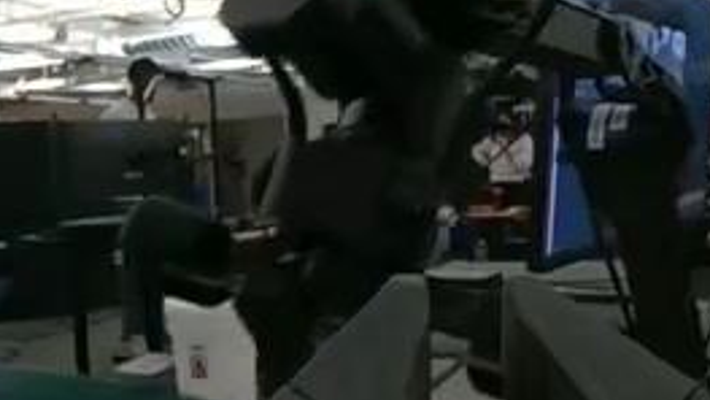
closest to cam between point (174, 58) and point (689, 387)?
Point (689, 387)
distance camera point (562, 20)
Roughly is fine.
507 mm
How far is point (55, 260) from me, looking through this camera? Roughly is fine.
5484 mm
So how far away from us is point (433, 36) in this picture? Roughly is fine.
390 mm
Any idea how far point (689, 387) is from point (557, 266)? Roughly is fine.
1002 mm
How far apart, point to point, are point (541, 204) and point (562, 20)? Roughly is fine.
547 mm
